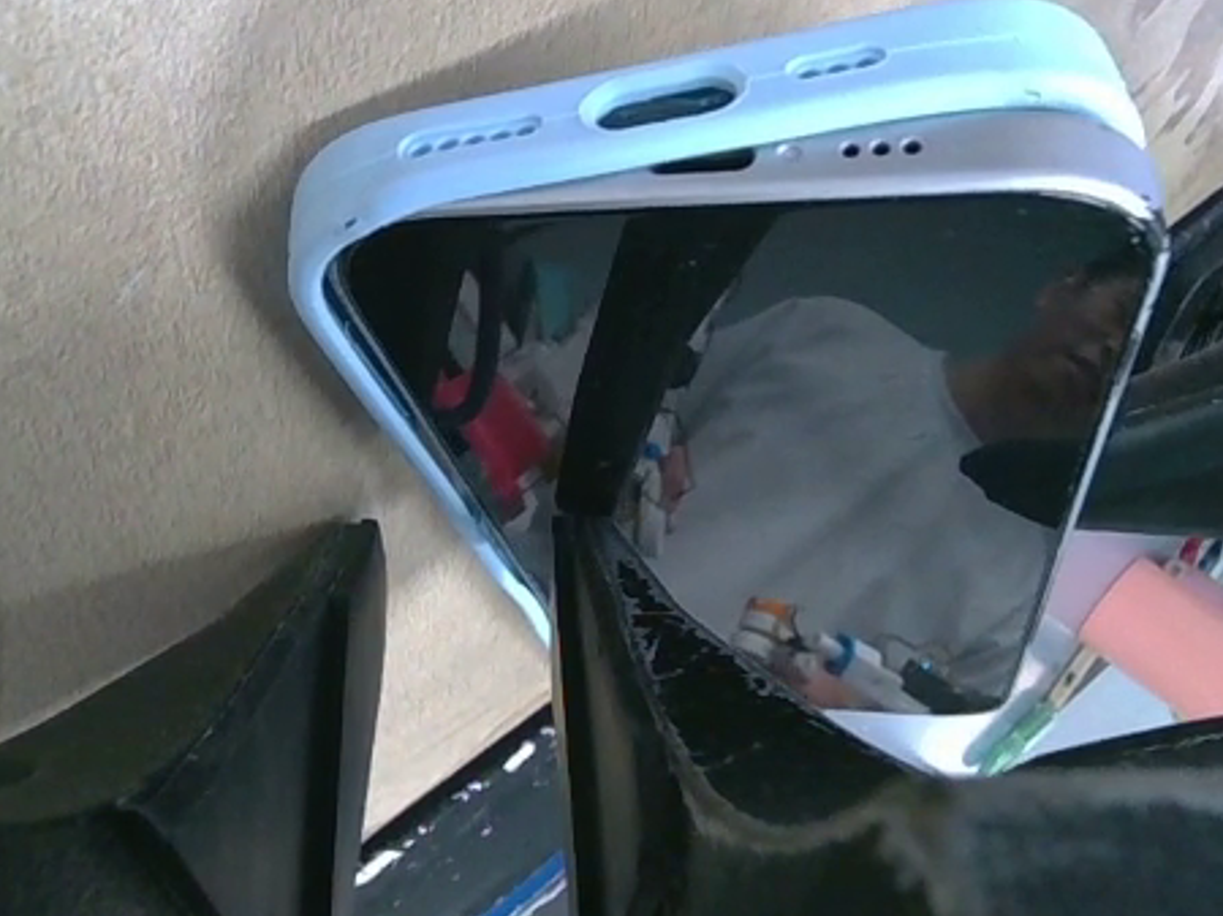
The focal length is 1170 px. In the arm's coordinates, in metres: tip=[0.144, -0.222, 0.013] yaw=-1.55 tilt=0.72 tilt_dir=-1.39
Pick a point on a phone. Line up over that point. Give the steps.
Phone: pixel (892, 229)
Spot straight below the gripper: (470, 540)
Offset right in the image ≈ 0.023 m
Offset up in the image ≈ 0.056 m
Image right, in the arm's axes = (cos(yaw), sin(yaw)) = (cos(-1.55), sin(-1.55)) = (0.021, -1.000)
Image up, in the arm's axes = (-sin(yaw), cos(yaw)) = (1.000, 0.021)
Move = offset right * image right + offset up * image up = 0.023 * (0.021, -1.000) + 0.056 * (1.000, 0.021) = (0.056, -0.022) m
Target = tip + move = (0.144, -0.222) + (0.056, -0.022) = (0.200, -0.244) m
Distance to move = sqrt(0.056^2 + (-0.022)^2) = 0.060 m
Lined up already (within 0.02 m)? 0.060 >= 0.02, so no
